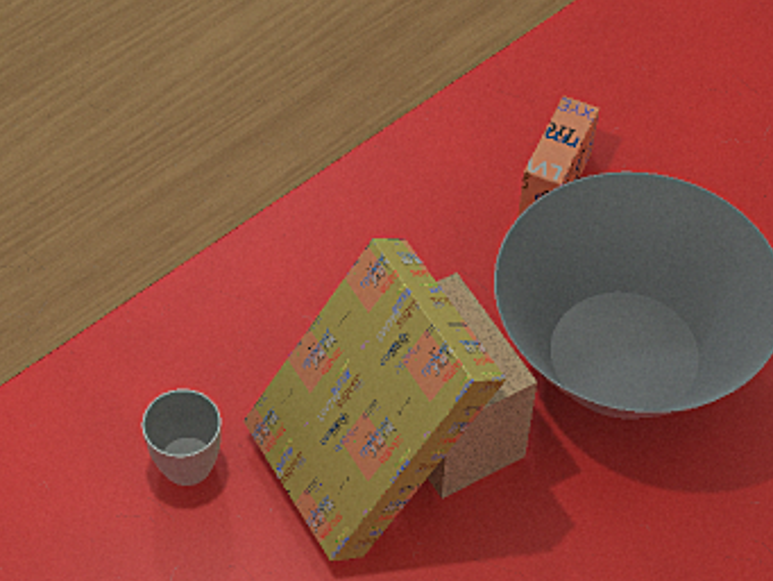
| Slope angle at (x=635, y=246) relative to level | 61 deg |
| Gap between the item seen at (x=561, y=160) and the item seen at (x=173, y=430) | 25.9 centimeters |
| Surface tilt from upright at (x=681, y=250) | 29 deg |
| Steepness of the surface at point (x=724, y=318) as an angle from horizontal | 61 deg |
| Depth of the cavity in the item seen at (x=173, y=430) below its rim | 4.4 centimeters |
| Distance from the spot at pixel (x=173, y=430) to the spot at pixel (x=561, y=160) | 30.5 centimeters |
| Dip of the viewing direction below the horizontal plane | 55 deg |
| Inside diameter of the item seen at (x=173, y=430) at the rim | 4.4 centimeters |
